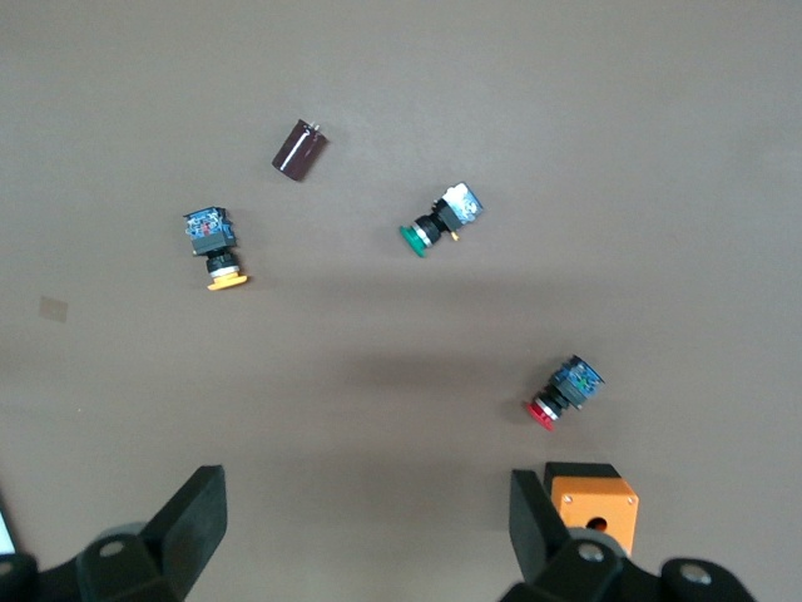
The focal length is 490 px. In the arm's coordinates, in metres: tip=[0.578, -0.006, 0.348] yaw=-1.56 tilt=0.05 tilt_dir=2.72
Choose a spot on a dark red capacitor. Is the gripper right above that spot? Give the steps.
Dark red capacitor: pixel (305, 143)
Spot straight below the gripper: (398, 304)
Gap right in the picture ≈ -0.084 m
Gap up in the picture ≈ 0.160 m
Picture right, in the arm's axes = (cos(yaw), sin(yaw)) = (cos(-1.56), sin(-1.56)) = (0.011, -1.000)
Picture up, in the arm's axes = (-sin(yaw), cos(yaw)) = (1.000, 0.011)
Move = gap right · picture right + gap up · picture up = -0.084 · (0.011, -1.000) + 0.160 · (1.000, 0.011) = (0.159, 0.086) m
New position = tip + move = (0.578, -0.006) + (0.159, 0.086) = (0.737, 0.080) m
Distance to move = √(0.159² + 0.086²) = 0.181 m
Lined up (within 0.02 m)? 0.181 ≥ 0.02, so no
